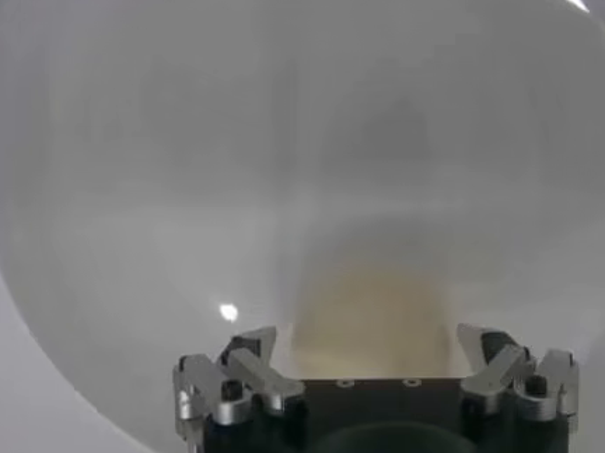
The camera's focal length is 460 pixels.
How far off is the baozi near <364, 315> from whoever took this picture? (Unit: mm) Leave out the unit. 237
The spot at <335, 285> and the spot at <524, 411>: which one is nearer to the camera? spot at <524, 411>
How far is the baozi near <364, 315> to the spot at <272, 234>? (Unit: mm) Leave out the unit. 63
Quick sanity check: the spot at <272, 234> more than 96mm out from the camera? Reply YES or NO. YES
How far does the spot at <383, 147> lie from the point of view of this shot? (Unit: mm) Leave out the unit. 229
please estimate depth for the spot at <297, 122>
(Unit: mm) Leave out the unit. 227
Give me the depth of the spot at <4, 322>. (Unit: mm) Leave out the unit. 239
